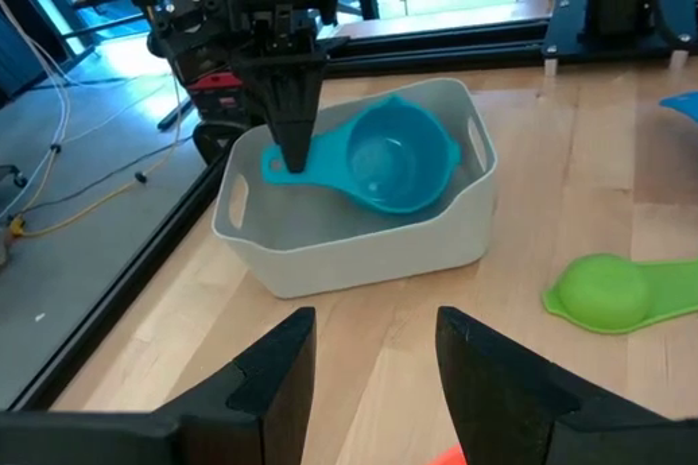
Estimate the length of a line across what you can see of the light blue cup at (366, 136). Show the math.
Physical size ≈ 7.3 cm
Endpoints: (351, 197), (375, 102)
Apparent size = √((375 - 351)² + (197 - 102)²) = 98 px
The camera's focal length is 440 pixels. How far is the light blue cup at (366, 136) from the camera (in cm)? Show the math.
Depth = focal length × physical size / apparent size = 440 × 7.3 / 98 = 32.8 cm
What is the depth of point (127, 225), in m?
2.156
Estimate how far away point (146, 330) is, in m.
0.377
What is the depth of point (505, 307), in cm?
29.0
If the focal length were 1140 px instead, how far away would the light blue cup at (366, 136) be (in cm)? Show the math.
Depth = focal length × physical size / apparent size = 1140 × 7.3 / 98 = 84.9 cm
